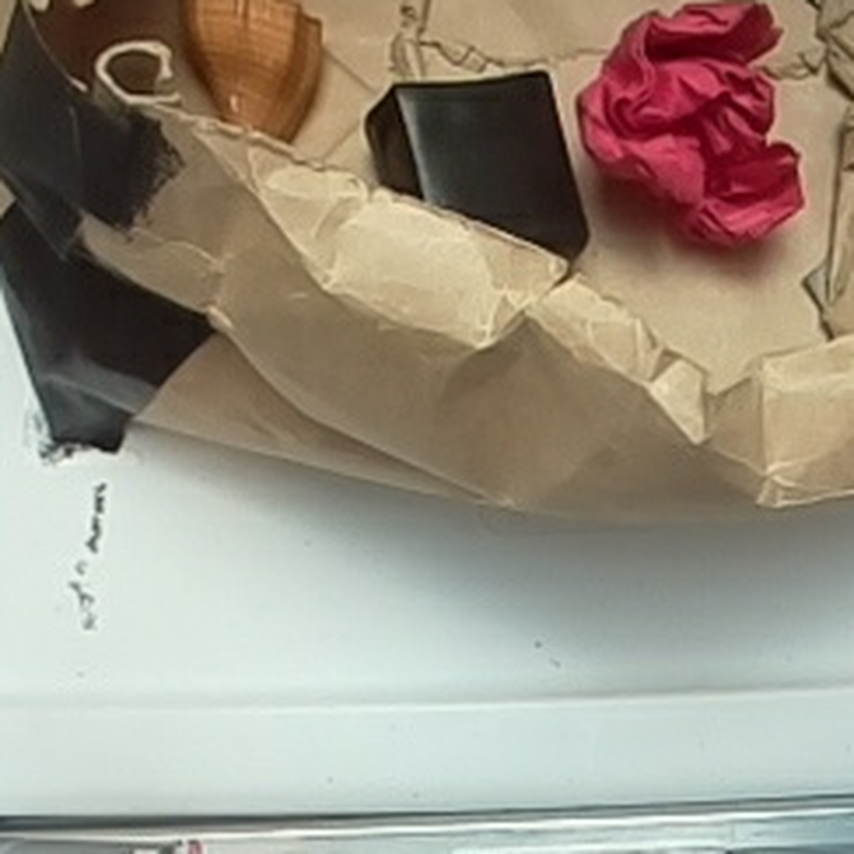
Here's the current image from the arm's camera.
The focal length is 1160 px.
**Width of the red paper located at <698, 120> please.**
about 44 millimeters

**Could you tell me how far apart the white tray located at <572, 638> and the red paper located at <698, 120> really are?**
about 125 millimeters

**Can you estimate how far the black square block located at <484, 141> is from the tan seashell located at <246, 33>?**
about 65 millimeters

